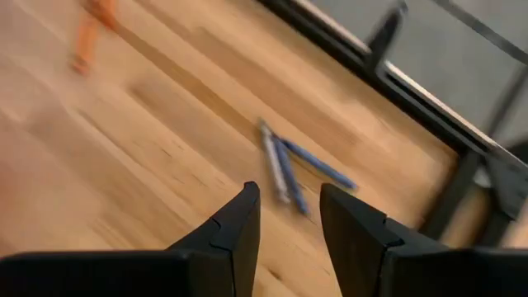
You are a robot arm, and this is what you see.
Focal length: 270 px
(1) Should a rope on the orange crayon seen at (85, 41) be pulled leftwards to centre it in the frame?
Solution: no
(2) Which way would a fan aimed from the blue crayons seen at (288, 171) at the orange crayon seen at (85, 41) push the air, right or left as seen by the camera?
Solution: left
